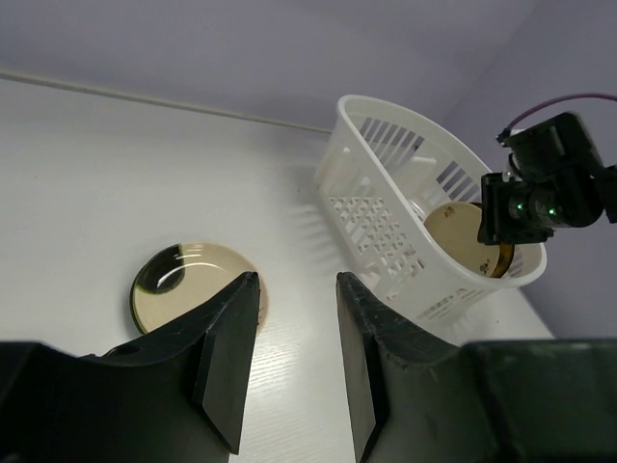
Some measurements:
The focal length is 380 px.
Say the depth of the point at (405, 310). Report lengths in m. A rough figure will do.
0.54 m
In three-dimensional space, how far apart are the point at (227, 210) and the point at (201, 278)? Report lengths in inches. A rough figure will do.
5 in
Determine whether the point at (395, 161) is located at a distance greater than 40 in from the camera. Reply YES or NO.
NO
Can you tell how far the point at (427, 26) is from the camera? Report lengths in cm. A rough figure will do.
76 cm
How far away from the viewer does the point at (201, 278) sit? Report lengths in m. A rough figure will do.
0.45 m
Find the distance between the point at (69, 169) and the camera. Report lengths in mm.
481 mm
